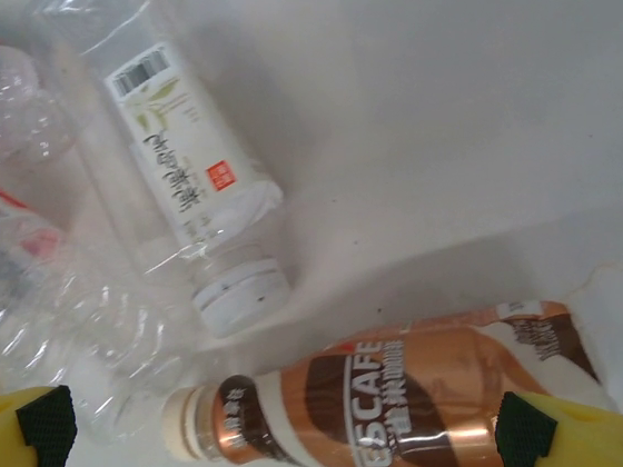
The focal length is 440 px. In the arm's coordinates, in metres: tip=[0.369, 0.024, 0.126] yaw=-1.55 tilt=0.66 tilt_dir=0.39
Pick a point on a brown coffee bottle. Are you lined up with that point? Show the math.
Brown coffee bottle: pixel (371, 414)
Spot straight below the gripper: (332, 374)
Error right in the image: about 0.014 m
Error up in the image: about -0.011 m
Image right, in the arm's axes = (cos(yaw), sin(yaw)) = (cos(-1.55), sin(-1.55)) = (0.021, -1.000)
Image up, in the arm's axes = (-sin(yaw), cos(yaw)) = (1.000, 0.021)
Move = error right * image right + error up * image up = 0.014 * (0.021, -1.000) + (-0.011) * (1.000, 0.021) = (-0.011, -0.014) m
New position = tip + move = (0.369, 0.024) + (-0.011, -0.014) = (0.358, 0.010) m
Length of the move = sqrt((-0.011)^2 + (-0.014)^2) = 0.018 m
Lined up (within 0.02 m)? 0.018 < 0.02, so yes
